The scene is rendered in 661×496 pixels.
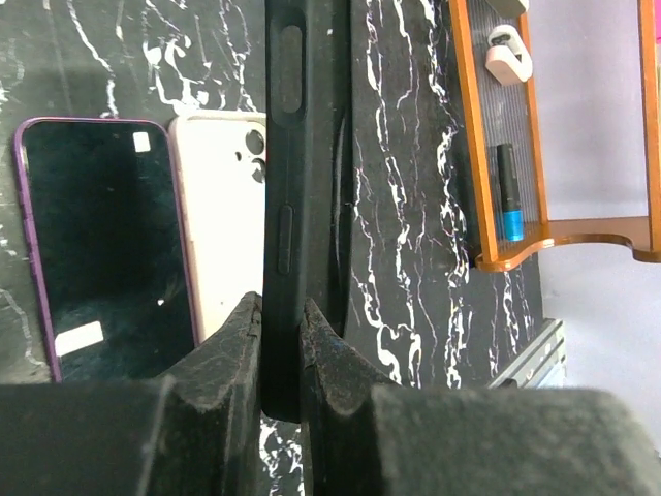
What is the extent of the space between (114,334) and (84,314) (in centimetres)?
1.8

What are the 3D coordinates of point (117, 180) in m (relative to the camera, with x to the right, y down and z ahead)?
(-0.103, -0.033, 0.207)

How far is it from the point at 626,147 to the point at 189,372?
0.665 m

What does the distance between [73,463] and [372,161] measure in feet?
1.161

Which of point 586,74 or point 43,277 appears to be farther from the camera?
point 586,74

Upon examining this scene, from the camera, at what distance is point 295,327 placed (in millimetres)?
122

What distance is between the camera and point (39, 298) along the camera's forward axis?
0.600ft

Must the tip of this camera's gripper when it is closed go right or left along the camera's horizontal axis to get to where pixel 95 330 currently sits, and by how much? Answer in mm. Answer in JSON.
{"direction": "left", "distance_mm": 93}

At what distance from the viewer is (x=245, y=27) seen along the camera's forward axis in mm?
273

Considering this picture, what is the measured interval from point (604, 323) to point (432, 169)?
16.37 inches

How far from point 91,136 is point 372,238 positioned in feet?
0.746

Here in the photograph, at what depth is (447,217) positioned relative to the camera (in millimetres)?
462

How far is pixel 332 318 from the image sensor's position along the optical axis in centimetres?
14.0

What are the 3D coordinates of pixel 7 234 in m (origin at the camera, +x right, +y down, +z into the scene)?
(-0.137, -0.006, 0.176)

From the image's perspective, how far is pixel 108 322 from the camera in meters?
0.203

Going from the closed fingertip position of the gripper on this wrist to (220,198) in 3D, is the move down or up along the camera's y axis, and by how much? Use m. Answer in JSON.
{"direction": "up", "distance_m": 0.047}

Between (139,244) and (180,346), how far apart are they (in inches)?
2.32

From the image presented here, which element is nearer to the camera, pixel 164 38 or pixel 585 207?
pixel 164 38

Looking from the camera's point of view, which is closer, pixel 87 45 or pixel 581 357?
pixel 87 45

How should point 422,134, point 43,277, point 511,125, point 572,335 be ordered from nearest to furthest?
point 43,277 < point 422,134 < point 511,125 < point 572,335

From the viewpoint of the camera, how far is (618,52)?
574mm

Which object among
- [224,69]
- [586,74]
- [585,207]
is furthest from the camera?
[585,207]

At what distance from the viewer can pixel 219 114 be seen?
254 millimetres

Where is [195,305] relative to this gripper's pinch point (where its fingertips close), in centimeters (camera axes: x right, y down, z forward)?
(-5.7, 1.2, 9.0)

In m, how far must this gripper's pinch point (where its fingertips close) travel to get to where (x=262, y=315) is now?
0.025

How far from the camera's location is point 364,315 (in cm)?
35.9

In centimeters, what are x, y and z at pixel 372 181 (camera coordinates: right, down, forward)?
(3.3, -5.4, 36.8)
